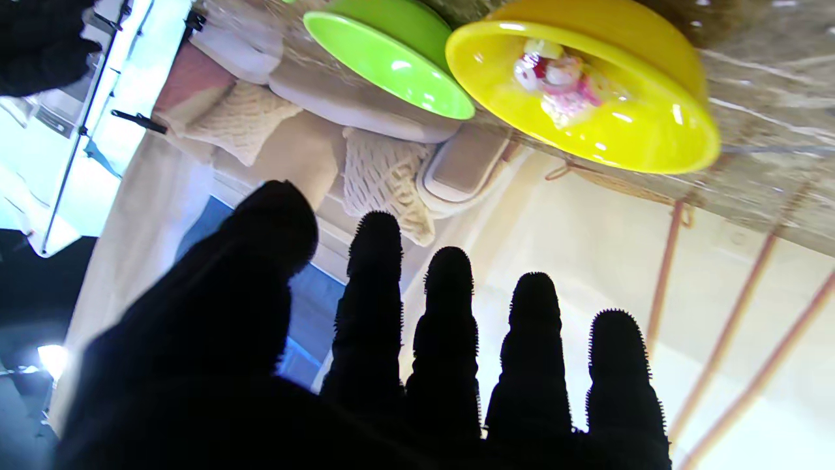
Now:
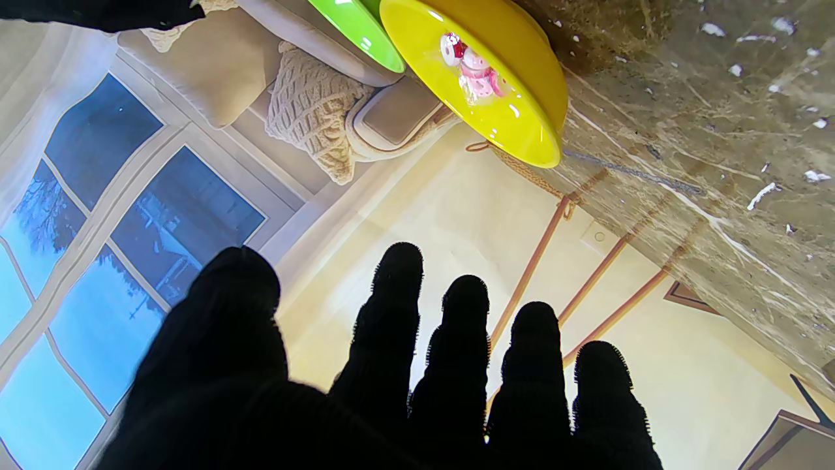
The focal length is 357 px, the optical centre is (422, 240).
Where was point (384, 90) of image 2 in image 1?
[446, 144]
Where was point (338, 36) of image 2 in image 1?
[393, 108]
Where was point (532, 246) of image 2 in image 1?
[655, 267]
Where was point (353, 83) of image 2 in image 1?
[416, 146]
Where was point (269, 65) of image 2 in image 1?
[337, 151]
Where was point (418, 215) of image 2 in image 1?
[511, 260]
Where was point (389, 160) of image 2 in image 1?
[467, 210]
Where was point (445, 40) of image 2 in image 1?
[520, 64]
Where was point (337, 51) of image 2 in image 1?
[395, 121]
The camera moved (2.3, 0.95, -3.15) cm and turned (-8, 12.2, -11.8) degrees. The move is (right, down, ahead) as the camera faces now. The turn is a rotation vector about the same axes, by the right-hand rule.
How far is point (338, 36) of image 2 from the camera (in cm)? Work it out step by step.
Same point in image 1: (393, 108)
Lens distortion: small
Without the rotation = (393, 108) rotated by (8, -12.2, 11.8) degrees = (346, 30)
Shift in x = 346 − 338 = 8 px, too small to triangulate
Estimated depth ≈ 63.3 cm
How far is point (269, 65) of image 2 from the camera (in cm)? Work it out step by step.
Same point in image 1: (337, 151)
Lens distortion: small
Without the rotation = (337, 151) rotated by (8, -12.2, 11.8) degrees = (273, 61)
Shift in x = 273 − 269 = 4 px, too small to triangulate
Estimated depth ≈ 65.6 cm
